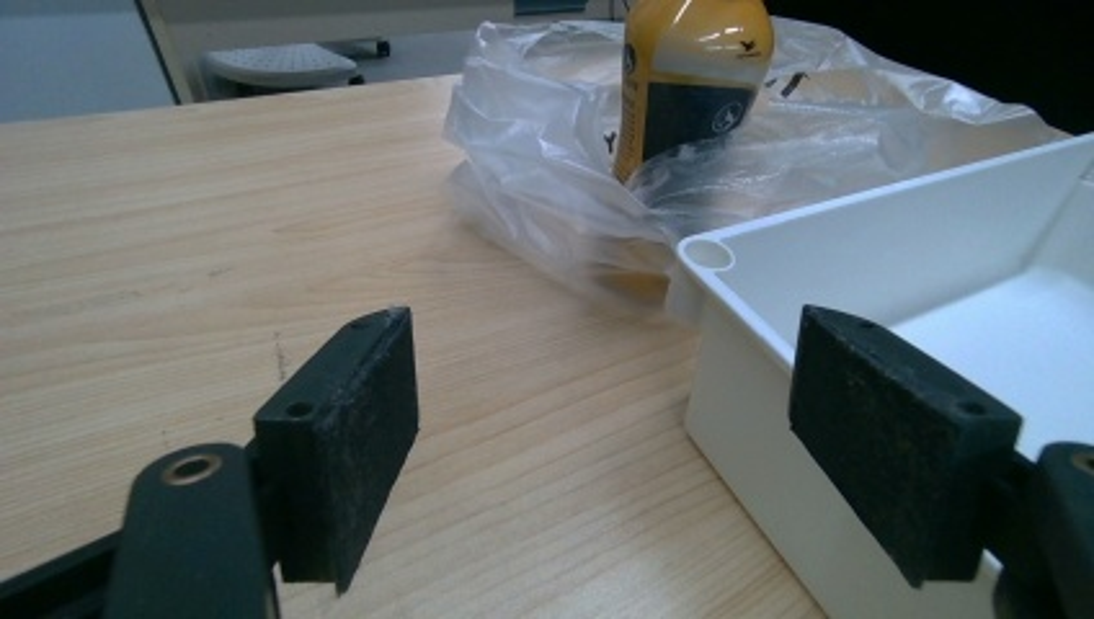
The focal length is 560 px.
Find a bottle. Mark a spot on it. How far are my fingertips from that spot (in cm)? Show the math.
Where the fingertips would meet: at (595, 347), depth ≈ 11.4 cm
Bottle: at (697, 42), depth ≈ 19.9 cm
Ahead = object depth - fingertip depth = 19.9 - 11.4 = 8.5 cm
Right of the fingertips ≈ 4.4 cm
Down from the fingertips ≈ -10.3 cm
Total distance = √(ahead² + right² + down²) = √(8.5² + 4.4² + (-10.3)²) = 14.1 cm
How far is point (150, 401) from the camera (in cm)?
22.1
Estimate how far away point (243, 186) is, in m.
0.33
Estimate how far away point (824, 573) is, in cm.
17.3
